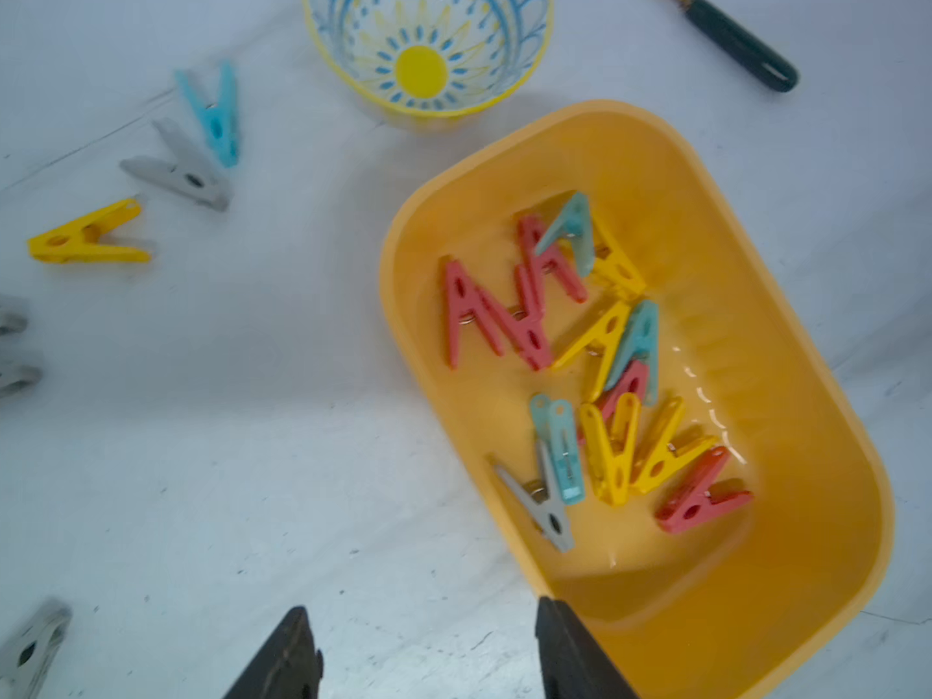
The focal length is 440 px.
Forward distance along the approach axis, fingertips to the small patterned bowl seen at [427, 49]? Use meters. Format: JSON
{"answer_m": 0.248}
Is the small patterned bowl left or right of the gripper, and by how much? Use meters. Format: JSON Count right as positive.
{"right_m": 0.008}
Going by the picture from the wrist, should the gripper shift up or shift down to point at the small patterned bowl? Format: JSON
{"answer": "up"}
